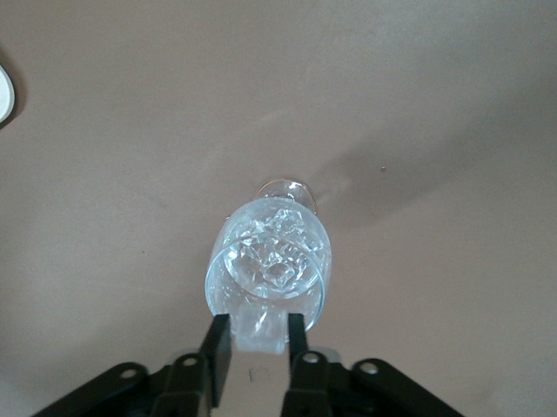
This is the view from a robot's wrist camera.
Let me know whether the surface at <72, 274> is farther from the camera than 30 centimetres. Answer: yes
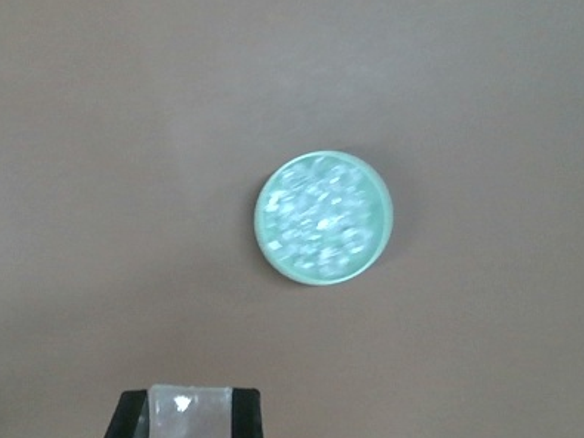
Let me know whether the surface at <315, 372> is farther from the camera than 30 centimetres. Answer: yes
